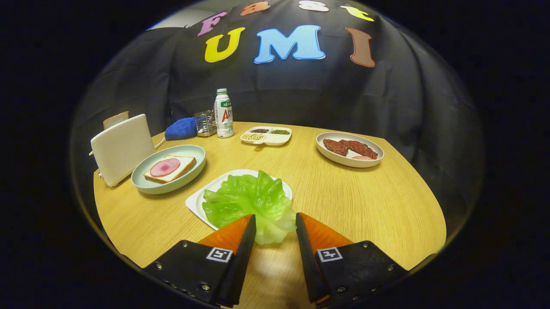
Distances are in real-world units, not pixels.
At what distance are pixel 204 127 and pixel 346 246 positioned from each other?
59.1 centimetres

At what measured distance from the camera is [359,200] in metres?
0.202

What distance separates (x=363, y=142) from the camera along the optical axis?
40.0 cm

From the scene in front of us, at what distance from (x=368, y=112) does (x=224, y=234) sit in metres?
0.720

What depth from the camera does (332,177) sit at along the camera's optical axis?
0.268 meters

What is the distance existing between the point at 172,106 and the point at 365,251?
4.522 feet

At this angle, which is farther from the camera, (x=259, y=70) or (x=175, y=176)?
(x=259, y=70)

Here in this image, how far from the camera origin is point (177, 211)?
0.170m

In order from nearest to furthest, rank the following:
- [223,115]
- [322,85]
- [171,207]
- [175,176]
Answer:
1. [171,207]
2. [175,176]
3. [223,115]
4. [322,85]

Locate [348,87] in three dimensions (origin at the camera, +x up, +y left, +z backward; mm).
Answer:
(390, -324, -518)

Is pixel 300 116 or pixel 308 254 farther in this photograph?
pixel 300 116

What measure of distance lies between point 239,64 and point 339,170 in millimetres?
893

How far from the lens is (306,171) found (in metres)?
0.288

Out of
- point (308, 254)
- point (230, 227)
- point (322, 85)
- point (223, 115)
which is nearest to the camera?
point (308, 254)

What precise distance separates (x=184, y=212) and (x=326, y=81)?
29.48 inches

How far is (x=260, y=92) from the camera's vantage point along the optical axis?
700 millimetres

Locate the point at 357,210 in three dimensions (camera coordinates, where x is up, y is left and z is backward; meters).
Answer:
(-0.091, -0.120, -0.181)

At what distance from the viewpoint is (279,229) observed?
127 millimetres

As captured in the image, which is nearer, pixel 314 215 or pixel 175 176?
pixel 314 215

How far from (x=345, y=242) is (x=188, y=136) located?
0.638 meters

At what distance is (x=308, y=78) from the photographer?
576 millimetres

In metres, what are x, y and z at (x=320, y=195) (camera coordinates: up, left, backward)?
(-0.068, -0.068, -0.221)

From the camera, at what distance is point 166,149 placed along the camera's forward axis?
1.053 ft
